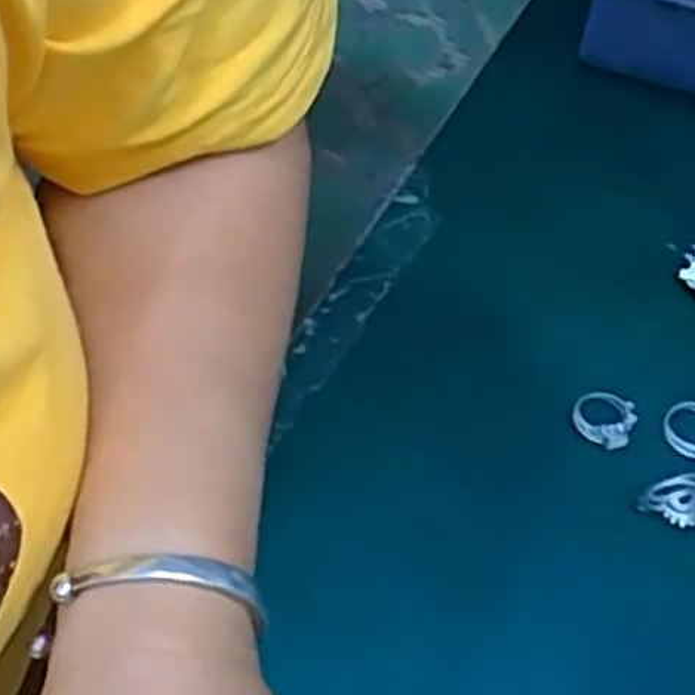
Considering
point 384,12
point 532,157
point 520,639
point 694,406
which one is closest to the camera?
point 520,639

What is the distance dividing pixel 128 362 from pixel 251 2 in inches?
3.73

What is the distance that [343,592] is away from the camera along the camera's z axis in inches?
12.17

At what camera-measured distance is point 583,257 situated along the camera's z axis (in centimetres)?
39.6

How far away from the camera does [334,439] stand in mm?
343

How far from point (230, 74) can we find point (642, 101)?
27.7cm

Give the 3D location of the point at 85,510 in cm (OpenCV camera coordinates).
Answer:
(-5.9, 3.6, 22.2)

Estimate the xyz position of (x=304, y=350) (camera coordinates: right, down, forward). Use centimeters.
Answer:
(-1.6, 0.1, 36.2)

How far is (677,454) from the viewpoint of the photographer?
1.119 feet

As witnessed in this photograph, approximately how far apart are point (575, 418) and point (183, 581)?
182 millimetres

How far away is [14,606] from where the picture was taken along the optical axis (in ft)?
0.72

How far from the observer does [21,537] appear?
8.27 inches

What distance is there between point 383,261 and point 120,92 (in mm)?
182

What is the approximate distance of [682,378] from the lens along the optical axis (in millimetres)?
355

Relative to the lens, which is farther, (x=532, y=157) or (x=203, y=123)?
(x=532, y=157)

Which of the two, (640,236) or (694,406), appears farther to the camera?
(640,236)

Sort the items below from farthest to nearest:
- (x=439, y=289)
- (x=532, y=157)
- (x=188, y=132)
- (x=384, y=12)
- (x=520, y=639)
(x=384, y=12), (x=532, y=157), (x=439, y=289), (x=520, y=639), (x=188, y=132)

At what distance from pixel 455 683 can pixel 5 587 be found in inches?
5.64

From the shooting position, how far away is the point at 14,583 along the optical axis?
214mm

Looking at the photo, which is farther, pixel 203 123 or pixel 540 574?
pixel 540 574

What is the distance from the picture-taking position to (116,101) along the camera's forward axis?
0.22m

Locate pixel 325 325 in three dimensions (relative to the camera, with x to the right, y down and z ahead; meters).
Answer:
(-0.008, -0.009, 0.370)
